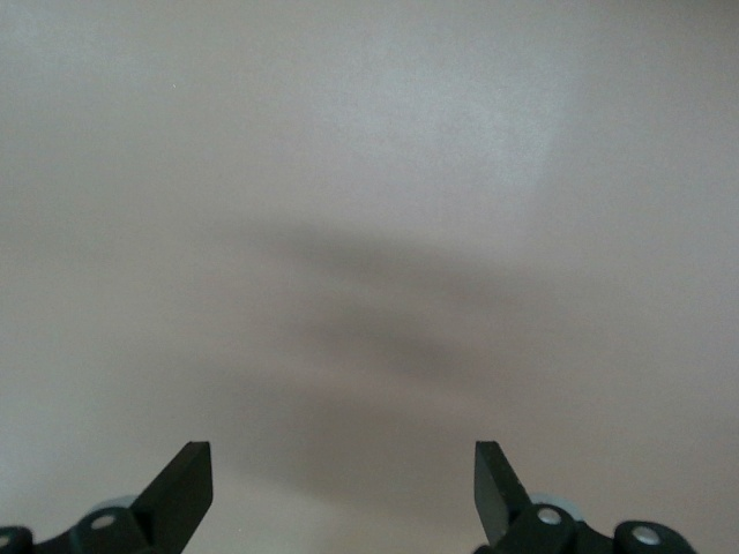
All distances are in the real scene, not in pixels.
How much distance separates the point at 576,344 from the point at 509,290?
0.09m

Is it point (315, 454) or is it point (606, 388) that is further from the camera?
point (315, 454)

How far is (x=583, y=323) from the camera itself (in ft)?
1.52

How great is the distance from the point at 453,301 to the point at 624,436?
241 mm

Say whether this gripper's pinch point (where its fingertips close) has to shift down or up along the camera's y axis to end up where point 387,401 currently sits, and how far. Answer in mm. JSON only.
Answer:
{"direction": "down", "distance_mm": 73}

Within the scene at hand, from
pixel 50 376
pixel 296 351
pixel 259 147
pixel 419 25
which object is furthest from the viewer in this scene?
pixel 50 376

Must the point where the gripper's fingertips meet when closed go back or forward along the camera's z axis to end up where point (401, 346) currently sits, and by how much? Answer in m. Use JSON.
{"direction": "forward", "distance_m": 0.327}

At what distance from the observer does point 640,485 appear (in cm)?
49.5

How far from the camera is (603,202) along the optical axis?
437 mm

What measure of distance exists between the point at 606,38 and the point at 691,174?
0.495ft

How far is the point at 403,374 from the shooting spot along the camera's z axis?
0.50 m

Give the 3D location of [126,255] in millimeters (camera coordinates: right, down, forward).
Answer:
(-280, -30, 506)

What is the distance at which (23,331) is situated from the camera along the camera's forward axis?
542 mm

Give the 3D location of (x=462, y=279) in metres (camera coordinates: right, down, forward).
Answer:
(0.093, -0.002, 0.469)

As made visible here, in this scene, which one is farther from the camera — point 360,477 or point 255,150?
point 360,477

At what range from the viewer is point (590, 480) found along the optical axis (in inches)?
19.70

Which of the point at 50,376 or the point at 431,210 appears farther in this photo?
the point at 50,376

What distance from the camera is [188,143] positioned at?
0.47 m

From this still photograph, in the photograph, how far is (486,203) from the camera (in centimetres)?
45.0

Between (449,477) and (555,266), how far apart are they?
27.0cm

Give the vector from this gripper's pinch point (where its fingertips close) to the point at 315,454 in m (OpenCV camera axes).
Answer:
(-0.058, 0.143, 0.368)

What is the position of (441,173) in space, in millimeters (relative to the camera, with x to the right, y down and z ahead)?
(69, -109, 448)

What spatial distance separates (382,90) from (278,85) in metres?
0.10

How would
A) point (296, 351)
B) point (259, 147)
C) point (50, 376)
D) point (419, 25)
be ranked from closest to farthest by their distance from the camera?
1. point (419, 25)
2. point (259, 147)
3. point (296, 351)
4. point (50, 376)

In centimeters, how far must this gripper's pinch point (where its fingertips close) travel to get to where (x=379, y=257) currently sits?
32.2

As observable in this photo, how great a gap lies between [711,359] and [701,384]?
0.03m

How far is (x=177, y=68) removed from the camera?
17.92 inches
